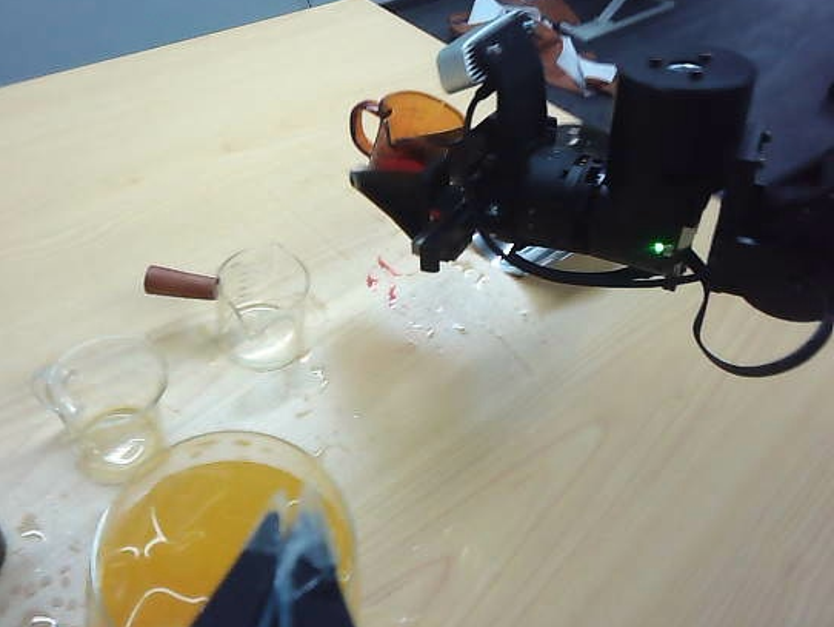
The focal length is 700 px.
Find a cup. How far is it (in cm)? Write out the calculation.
Pixel: (103, 387)
Edge pixels: (68, 432), (166, 372)
Size in pixels = √((166 - 68)² + (432 - 372)²) = 115 px
True size ≈ 6.7 cm
Distance = focal length × true size / size in pixels = 700 × 6.7 / 115 = 40.8 cm
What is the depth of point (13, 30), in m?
1.789
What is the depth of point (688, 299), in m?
0.566
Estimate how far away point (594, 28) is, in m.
2.860
